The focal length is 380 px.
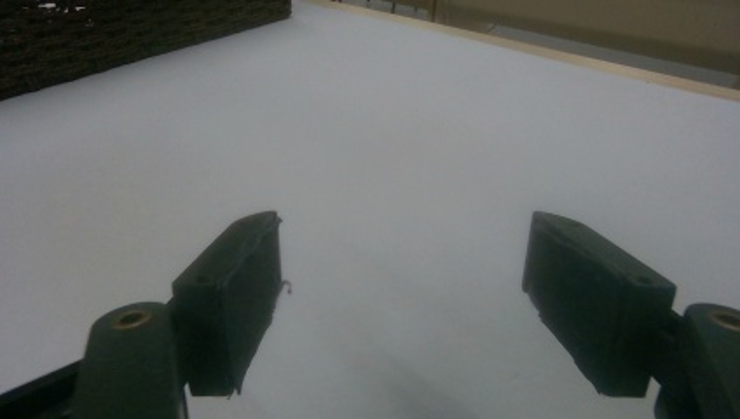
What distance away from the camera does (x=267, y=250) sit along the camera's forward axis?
3.49 inches

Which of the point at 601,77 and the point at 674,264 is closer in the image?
the point at 674,264

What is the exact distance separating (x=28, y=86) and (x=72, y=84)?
2.9 centimetres

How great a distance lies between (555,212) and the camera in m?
0.21

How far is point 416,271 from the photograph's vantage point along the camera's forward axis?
0.18 m

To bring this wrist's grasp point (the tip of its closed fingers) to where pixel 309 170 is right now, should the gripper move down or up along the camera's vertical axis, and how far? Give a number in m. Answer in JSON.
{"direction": "up", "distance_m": 0.034}

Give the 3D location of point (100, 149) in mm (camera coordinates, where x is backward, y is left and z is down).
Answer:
(-256, 183, -42)

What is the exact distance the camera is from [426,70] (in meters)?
0.36

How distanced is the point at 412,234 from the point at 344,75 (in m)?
0.21

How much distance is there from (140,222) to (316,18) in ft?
1.23

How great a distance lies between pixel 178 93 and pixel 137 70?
75 millimetres

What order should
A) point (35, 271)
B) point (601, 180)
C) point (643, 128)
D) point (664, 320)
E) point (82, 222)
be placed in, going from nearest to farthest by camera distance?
point (664, 320) → point (35, 271) → point (82, 222) → point (601, 180) → point (643, 128)

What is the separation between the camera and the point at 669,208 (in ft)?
0.70

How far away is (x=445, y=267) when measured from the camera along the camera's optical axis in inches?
7.16

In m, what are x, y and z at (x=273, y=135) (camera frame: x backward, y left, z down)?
(-0.271, 0.068, -0.054)

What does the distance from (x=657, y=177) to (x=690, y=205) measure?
27 millimetres

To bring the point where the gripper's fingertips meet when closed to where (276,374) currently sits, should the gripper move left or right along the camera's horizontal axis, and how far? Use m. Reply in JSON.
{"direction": "left", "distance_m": 0.044}

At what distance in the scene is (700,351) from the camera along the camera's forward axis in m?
0.06

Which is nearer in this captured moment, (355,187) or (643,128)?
(355,187)

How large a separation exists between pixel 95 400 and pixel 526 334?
0.489 feet

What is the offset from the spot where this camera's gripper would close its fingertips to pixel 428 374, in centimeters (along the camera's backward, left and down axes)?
(-3.0, -1.4, 5.3)

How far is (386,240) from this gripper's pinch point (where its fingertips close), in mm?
84

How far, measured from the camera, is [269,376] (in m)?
0.14

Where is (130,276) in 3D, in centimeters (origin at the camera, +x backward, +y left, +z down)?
(-17.8, 11.3, 3.1)

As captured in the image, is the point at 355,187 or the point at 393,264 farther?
the point at 355,187

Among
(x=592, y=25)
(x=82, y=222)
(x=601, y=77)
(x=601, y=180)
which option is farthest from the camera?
(x=592, y=25)

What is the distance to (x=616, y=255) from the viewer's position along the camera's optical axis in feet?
0.24
